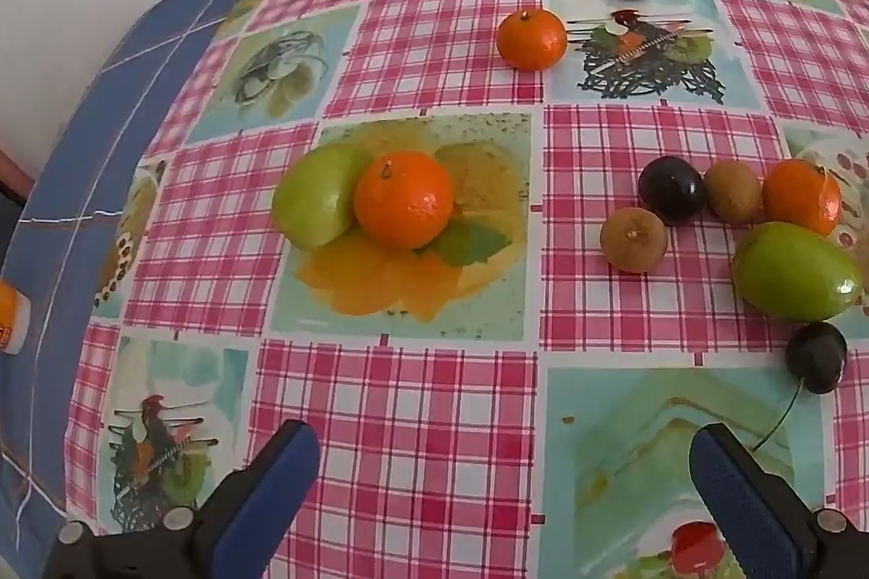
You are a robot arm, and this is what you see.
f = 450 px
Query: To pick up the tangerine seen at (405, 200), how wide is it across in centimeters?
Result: roughly 4.1 cm
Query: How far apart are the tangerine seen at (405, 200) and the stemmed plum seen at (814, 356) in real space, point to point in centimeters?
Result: roughly 16.7 cm
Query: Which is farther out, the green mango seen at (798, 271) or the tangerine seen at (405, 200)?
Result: the tangerine
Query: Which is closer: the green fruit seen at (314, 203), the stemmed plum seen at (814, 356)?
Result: the stemmed plum
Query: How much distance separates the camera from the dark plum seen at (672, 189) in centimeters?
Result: roughly 16.2 cm
